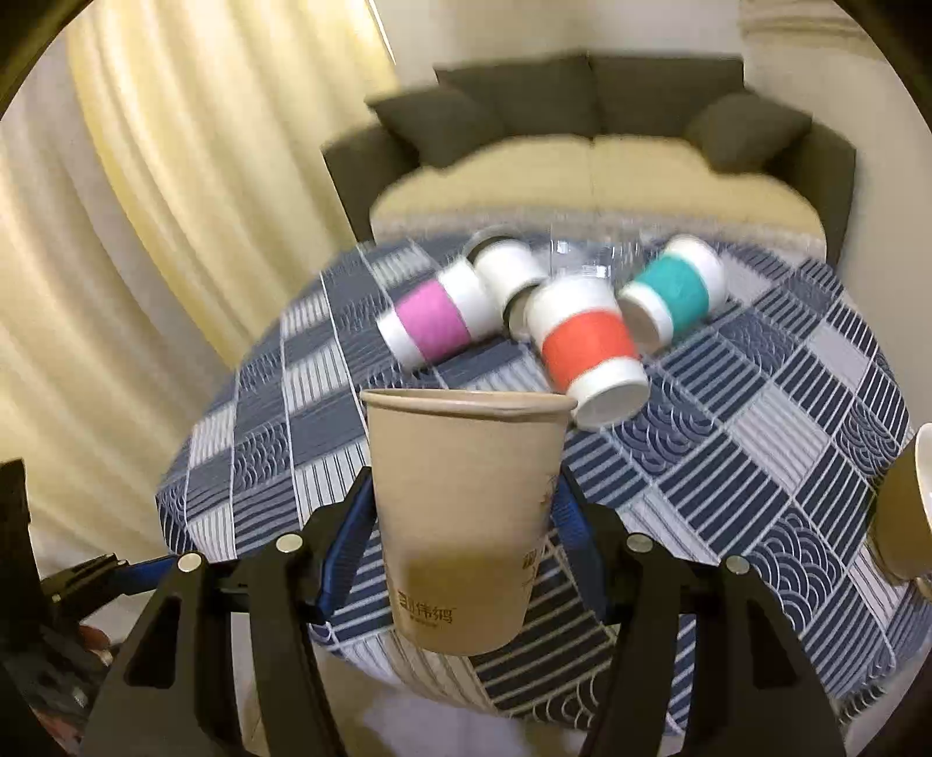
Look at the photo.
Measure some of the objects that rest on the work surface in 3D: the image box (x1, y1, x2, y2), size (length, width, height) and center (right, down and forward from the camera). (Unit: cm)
white red paper cup: [527, 275, 650, 430]; [8.7, 6.2, 6.8]; [8.2, -1.5, 23.7] cm

